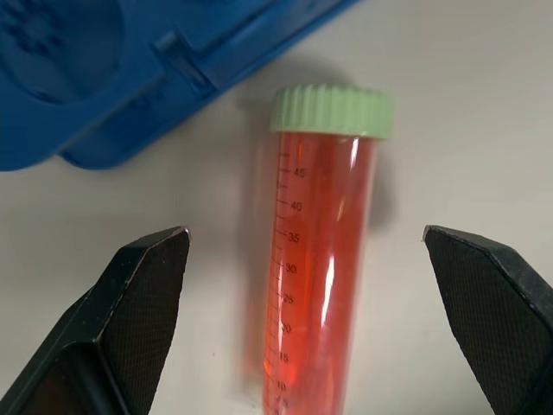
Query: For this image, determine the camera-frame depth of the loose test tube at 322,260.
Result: The depth is 0.093 meters.
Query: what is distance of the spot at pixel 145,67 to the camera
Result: Looks like 0.069 meters.
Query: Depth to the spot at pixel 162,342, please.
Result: 0.079 meters, roughly.
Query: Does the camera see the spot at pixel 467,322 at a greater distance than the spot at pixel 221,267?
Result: No
